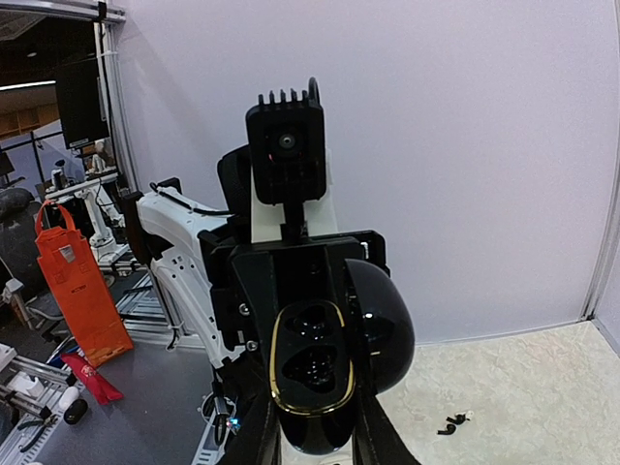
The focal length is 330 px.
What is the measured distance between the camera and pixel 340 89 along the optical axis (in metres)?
0.51

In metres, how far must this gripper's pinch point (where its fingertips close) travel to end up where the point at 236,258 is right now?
0.09

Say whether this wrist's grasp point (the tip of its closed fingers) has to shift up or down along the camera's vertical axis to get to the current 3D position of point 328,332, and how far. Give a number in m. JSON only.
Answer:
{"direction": "up", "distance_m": 0.023}

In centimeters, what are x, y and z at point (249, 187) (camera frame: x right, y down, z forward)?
(-4.4, -3.1, 23.3)

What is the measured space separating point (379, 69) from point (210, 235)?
1.239ft

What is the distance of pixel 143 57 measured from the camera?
51.1 cm

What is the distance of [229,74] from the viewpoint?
1.684 ft

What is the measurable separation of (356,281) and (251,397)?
415 millimetres

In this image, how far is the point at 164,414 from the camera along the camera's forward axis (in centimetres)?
52.0

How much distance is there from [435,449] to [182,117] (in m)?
0.71

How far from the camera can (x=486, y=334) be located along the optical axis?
2.195 ft

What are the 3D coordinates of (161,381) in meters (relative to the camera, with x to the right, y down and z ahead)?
(-0.317, 0.317, 0.601)

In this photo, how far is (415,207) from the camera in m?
0.57

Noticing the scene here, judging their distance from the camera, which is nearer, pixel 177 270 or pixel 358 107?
pixel 177 270

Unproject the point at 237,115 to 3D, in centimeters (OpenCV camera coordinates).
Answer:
(-12.8, -20.1, 54.2)

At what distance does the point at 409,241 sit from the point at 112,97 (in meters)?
0.64

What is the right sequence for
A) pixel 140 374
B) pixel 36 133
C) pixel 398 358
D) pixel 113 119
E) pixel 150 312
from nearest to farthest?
pixel 398 358
pixel 113 119
pixel 140 374
pixel 150 312
pixel 36 133

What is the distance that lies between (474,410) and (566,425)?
17.4 centimetres

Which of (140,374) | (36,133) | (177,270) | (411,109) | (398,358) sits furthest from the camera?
(36,133)

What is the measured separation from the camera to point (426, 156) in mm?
534

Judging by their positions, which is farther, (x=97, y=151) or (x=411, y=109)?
(x=97, y=151)

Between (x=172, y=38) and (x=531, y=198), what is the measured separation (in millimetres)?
733

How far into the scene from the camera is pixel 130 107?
0.55m

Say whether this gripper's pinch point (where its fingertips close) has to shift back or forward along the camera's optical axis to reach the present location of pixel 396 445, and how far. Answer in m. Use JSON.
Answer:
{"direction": "back", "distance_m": 0.033}

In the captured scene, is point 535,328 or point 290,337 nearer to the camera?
point 290,337

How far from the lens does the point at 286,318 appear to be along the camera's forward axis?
0.10 m

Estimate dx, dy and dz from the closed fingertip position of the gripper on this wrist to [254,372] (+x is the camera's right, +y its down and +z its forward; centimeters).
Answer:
(-8.0, 14.3, 33.4)
